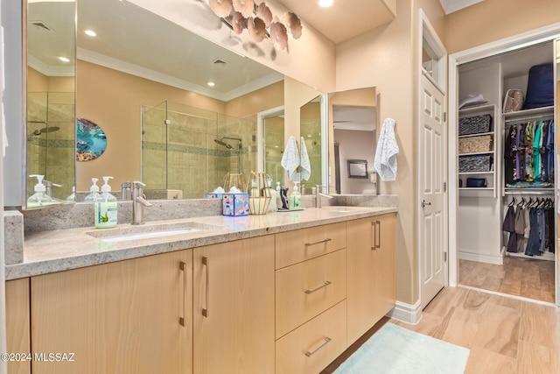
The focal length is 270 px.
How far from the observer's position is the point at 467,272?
3.28m

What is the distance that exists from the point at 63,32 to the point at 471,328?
117 inches

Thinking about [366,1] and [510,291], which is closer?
[366,1]

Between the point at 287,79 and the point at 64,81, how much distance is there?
4.77ft

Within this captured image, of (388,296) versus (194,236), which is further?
(388,296)

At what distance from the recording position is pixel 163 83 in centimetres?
146

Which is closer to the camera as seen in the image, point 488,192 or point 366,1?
point 366,1

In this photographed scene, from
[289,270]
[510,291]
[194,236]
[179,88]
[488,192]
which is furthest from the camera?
[488,192]

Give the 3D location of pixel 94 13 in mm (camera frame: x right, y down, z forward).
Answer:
(-823, -767, 1211)

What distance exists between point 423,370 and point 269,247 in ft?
4.09

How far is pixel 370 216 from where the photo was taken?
1.84 m

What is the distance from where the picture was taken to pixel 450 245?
2844 mm

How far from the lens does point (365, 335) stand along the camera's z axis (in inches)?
76.2

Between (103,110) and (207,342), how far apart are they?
1079 mm

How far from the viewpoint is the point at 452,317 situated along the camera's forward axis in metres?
2.20

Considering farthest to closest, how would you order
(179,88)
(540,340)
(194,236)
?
(540,340) > (179,88) > (194,236)

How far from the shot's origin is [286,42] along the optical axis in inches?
81.9

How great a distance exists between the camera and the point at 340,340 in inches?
61.1

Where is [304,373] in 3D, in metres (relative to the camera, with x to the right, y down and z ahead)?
(0.12, 0.88, 1.30)

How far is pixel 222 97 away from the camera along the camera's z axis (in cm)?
172

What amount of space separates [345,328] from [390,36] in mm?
2251

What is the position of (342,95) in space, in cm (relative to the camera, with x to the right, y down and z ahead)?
(58, -85, 253)

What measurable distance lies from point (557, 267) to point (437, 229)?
99cm
